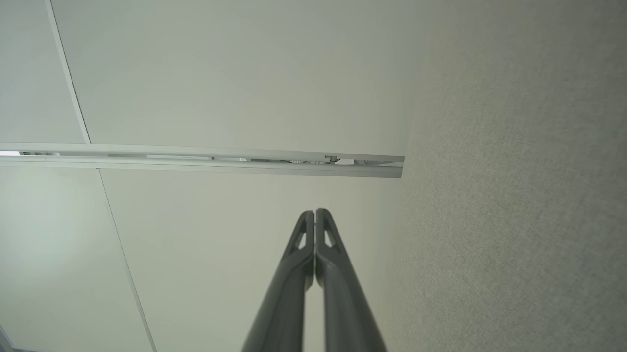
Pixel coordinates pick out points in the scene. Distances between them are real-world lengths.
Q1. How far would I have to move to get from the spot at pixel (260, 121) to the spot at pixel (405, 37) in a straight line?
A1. 44.0 cm

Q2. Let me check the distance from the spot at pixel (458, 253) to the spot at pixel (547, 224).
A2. 8.9 cm

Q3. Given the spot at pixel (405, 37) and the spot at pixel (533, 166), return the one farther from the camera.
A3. the spot at pixel (405, 37)

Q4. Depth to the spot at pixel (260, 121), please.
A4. 69.2 cm

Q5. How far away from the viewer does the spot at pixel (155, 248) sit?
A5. 82.7 cm

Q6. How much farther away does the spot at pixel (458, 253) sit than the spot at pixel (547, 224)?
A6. 8.1 cm

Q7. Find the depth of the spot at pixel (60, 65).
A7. 63.3 cm

